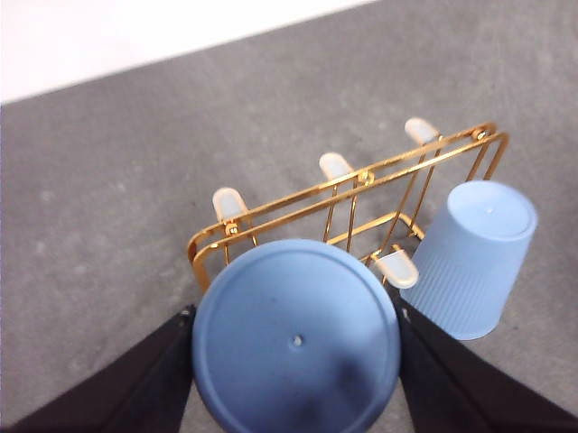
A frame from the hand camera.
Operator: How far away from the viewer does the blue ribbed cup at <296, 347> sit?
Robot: I'd estimate 10.8 cm.
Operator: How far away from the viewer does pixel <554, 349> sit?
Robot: I'd estimate 36.8 cm.
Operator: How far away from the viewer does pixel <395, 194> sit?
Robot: I'd estimate 47.2 cm.
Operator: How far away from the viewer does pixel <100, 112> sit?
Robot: I'd estimate 55.1 cm.
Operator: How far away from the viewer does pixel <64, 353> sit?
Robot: I'd estimate 36.1 cm.
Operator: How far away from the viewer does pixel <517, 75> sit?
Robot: I'd estimate 60.8 cm.
